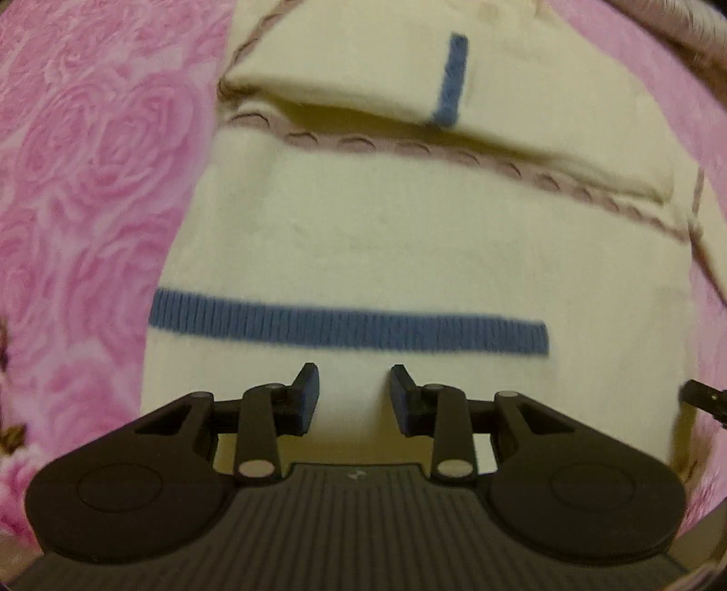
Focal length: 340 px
> Let me know the depth of the cream sweater at column 364, row 237. [m]
0.186 meters
> Checking: how far is the pink rose blanket at column 91, row 182 from my camera right now, in m?
0.184 meters
> Could you estimate how far the spot at column 244, row 357 is from the camera, in m?
0.164 meters
> Distance of the spot at column 603, row 398 from the lens, in m?
0.180 meters
> The spot at column 326, row 169: how much farther than the spot at column 149, row 505, in m?
0.148 meters
> Give me the depth of the spot at column 276, row 42. [m]
0.176 meters
> I'm trying to tell which is farther from the camera, the spot at column 209, row 38 or the spot at column 115, row 421.
The spot at column 209, row 38
> What is the Euclidean distance between the cream sweater at column 364, row 237 and the spot at column 209, row 38, in m?
0.236 meters
